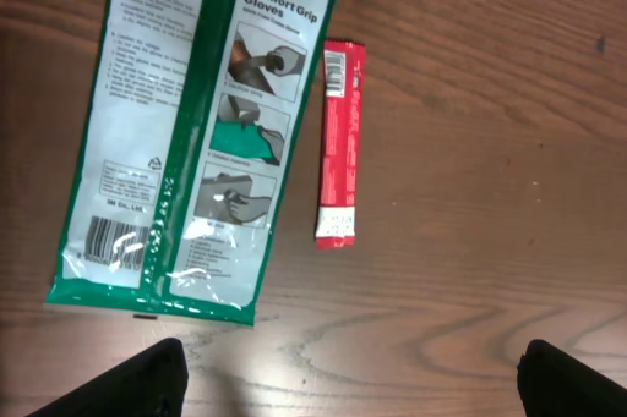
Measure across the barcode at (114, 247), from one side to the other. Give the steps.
Physical size ~ 3.0 cm
Edges: (111, 266), (120, 223)
Size in pixels = sqrt((120 - 111)**2 + (266 - 223)**2) = 44 px
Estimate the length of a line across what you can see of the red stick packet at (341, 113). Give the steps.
Physical size ~ 15.6 cm
Edges: (336, 247), (345, 41)
Size in pixels = sqrt((345 - 336)**2 + (247 - 41)**2) = 206 px
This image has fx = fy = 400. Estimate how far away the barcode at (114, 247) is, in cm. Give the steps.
Depth = focal length * physical size / size in pixels = 400 * 3.0 / 44 = 27.3 cm
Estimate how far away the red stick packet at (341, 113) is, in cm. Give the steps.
Depth = focal length * physical size / size in pixels = 400 * 15.6 / 206 = 30.3 cm
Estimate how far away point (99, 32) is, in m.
0.251
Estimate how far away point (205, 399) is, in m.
0.323
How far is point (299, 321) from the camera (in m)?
0.334
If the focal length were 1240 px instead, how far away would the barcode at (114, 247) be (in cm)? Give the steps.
Depth = focal length * physical size / size in pixels = 1240 * 3.0 / 44 = 84.5 cm
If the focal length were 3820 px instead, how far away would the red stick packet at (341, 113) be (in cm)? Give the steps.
Depth = focal length * physical size / size in pixels = 3820 * 15.6 / 206 = 289.3 cm
